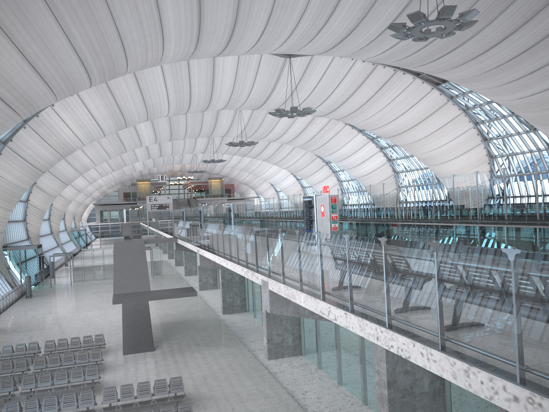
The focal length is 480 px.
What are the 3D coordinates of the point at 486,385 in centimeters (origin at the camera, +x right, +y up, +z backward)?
(180, -153, -405)

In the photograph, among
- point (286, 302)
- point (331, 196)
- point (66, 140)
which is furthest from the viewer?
point (66, 140)

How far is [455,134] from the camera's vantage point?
163ft

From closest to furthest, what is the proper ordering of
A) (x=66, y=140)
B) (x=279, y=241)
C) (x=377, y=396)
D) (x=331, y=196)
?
(x=279, y=241)
(x=377, y=396)
(x=331, y=196)
(x=66, y=140)

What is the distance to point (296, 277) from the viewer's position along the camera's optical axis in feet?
27.8

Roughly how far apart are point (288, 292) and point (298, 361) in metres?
12.3

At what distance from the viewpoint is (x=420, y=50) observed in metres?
31.9

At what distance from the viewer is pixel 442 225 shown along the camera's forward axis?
11887 millimetres

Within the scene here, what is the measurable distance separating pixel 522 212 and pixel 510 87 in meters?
27.6

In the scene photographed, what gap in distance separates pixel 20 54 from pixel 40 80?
6.95ft

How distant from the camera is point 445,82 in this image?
4368 centimetres

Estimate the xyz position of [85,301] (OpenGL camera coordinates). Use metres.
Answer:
(-14.64, -7.37, -36.83)

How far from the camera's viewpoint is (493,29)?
95.9ft

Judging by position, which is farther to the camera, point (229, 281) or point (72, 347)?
point (229, 281)

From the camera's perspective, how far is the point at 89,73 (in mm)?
25068

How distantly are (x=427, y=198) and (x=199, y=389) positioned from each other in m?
10.5

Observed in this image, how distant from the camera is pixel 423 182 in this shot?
15.1 m

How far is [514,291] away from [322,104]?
45630 mm

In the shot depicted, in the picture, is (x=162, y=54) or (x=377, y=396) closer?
(x=377, y=396)

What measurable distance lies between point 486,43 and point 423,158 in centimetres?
2512

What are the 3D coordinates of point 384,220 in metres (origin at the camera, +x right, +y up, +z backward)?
(3.91, -0.51, -16.95)

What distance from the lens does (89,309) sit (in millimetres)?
33535
